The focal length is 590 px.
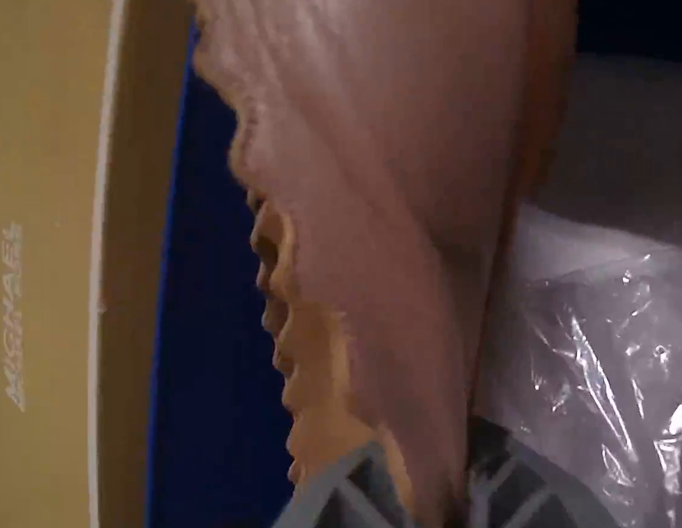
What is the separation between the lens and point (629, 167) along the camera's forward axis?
15.3 centimetres

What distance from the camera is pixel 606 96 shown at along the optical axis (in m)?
0.16

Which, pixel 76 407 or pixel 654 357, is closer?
pixel 654 357

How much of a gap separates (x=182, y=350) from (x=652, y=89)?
149 mm

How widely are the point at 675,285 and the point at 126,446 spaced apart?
172mm

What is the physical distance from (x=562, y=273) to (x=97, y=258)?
133mm

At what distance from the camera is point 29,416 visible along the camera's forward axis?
224 mm

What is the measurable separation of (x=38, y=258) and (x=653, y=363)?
196 mm

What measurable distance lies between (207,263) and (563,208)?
103 millimetres

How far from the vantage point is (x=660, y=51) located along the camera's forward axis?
147 millimetres

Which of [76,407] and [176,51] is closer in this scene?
[176,51]

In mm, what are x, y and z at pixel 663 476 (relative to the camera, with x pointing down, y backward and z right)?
(59, -143, 87)

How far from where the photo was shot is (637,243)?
0.15 meters

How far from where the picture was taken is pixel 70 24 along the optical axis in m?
0.17

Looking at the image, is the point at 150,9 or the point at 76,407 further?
the point at 76,407

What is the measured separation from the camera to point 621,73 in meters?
0.15

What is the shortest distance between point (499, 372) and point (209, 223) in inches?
3.71

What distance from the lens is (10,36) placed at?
20.6 cm

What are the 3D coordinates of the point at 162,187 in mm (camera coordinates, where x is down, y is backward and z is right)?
(-22, -172, -51)

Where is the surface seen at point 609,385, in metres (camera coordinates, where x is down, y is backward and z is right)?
(0.034, -0.150, 0.073)

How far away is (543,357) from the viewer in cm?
16.3
